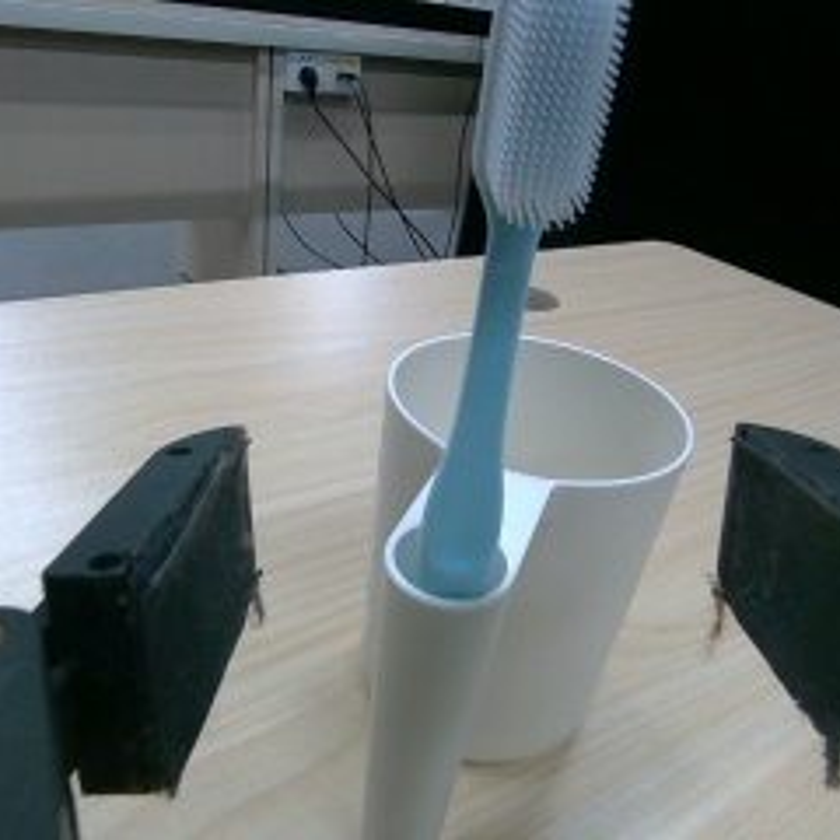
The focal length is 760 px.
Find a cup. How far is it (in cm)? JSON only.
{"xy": [470, 719], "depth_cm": 13.9}
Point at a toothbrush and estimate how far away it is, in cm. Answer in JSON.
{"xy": [551, 64], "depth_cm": 7.5}
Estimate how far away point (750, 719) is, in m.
0.23
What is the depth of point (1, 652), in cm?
6.3
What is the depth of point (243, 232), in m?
1.74
